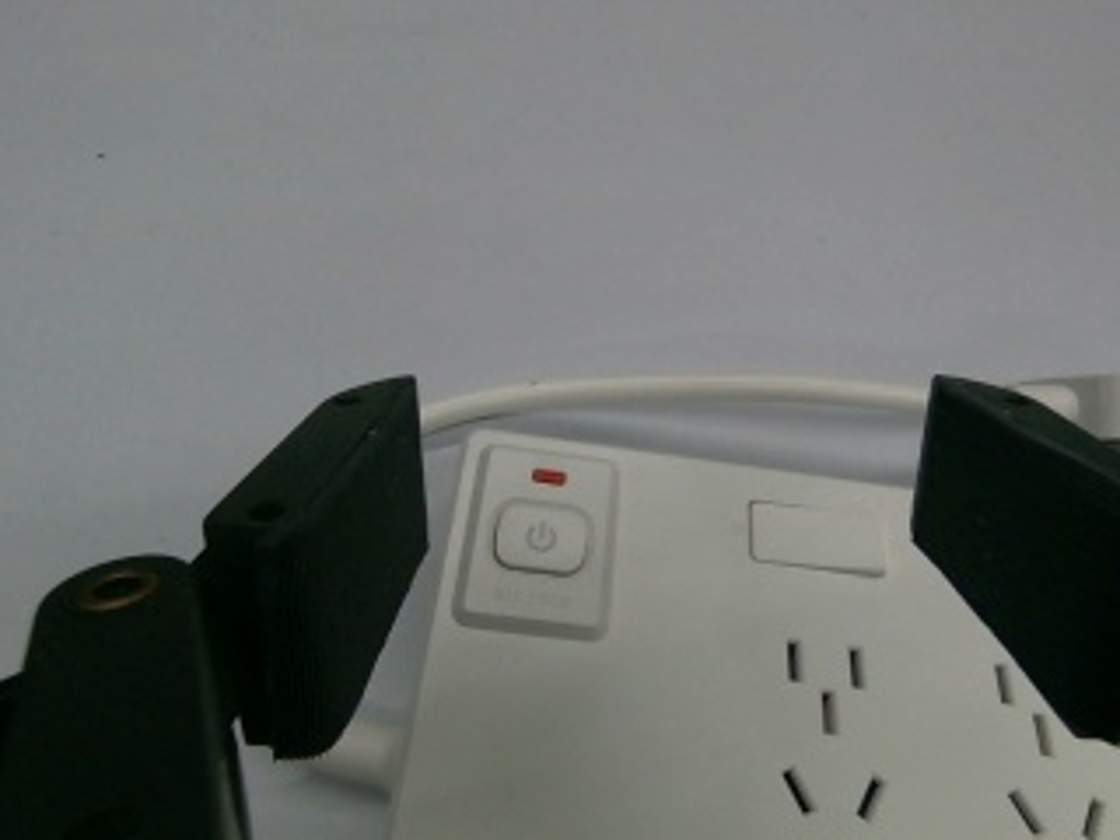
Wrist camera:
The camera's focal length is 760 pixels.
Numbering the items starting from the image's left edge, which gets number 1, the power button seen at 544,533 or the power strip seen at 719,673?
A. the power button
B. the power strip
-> A
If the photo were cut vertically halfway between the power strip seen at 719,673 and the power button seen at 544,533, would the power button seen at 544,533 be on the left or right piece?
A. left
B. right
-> A
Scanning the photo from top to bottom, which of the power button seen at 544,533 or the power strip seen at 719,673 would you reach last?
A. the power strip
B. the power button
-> A
